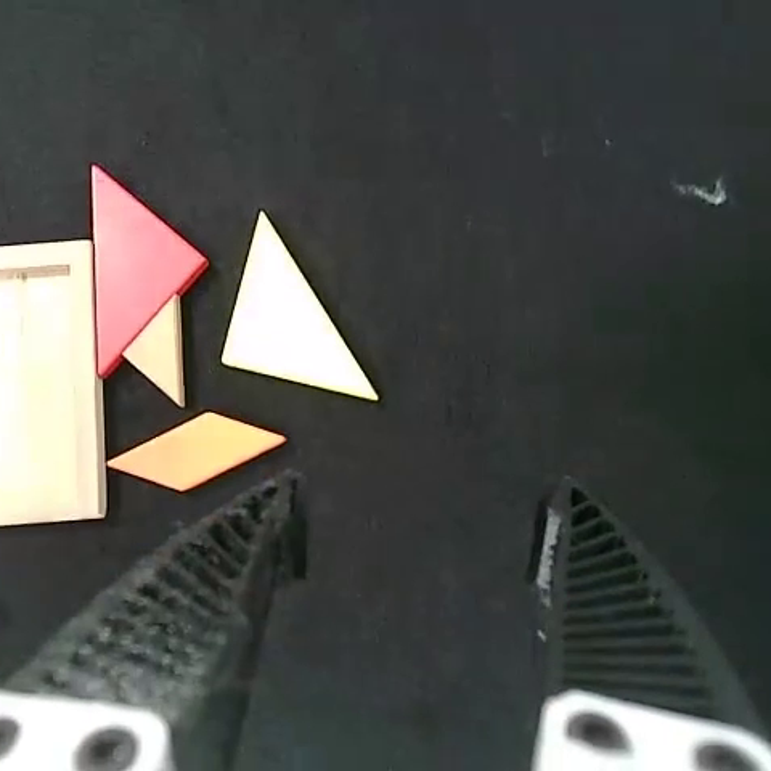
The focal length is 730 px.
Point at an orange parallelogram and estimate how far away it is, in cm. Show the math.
Location: (198, 450)
Edges: (183, 425), (210, 479)
Size in pixels = √((210 - 183)² + (479 - 425)²) = 60 px
Actual size ≈ 2.6 cm
Depth = focal length × actual size / size in pixels = 730 × 2.6 / 60 = 31.6 cm
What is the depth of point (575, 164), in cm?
30.3
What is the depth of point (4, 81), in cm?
32.0
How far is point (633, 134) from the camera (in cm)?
30.3
